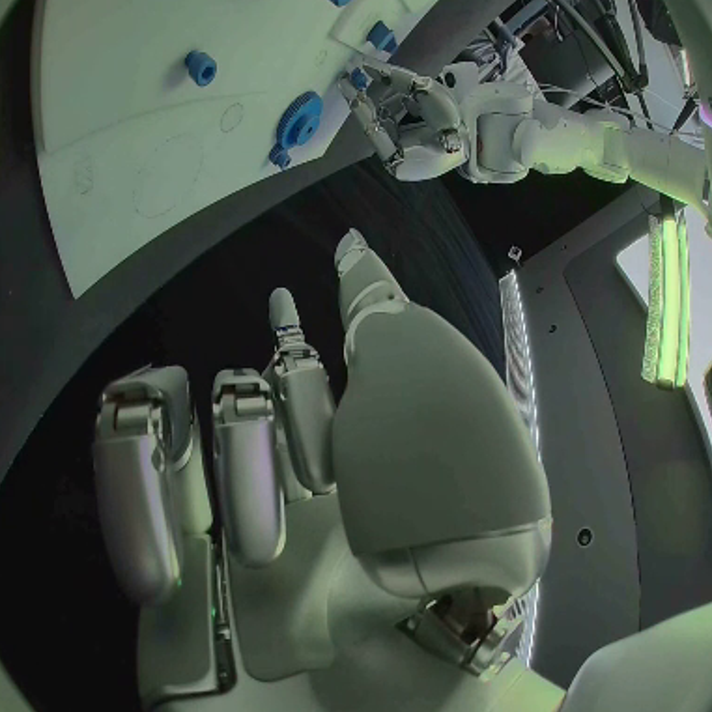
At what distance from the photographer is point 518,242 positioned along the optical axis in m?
2.354

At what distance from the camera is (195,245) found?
270 mm

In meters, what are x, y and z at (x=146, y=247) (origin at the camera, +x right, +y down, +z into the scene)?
(-0.208, -0.085, 0.190)

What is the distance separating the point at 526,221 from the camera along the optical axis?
2183 millimetres

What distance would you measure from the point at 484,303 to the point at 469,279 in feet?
0.951

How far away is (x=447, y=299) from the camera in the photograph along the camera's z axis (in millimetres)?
1475

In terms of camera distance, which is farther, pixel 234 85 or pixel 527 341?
pixel 527 341

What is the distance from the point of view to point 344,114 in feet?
1.016

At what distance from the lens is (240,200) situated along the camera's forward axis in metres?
0.297

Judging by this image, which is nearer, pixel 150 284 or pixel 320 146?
pixel 150 284

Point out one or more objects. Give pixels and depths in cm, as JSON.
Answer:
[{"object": "gear", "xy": [298, 120], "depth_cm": 21.6}]

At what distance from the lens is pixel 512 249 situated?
242.7 centimetres

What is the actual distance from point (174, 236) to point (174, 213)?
5.3cm

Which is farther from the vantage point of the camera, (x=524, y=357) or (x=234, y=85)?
(x=524, y=357)

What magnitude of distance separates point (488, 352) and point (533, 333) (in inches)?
26.69

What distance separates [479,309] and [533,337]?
0.676 metres

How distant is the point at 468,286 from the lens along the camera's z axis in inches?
71.64

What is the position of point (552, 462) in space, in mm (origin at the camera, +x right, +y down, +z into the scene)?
(1396, 616, 1429)
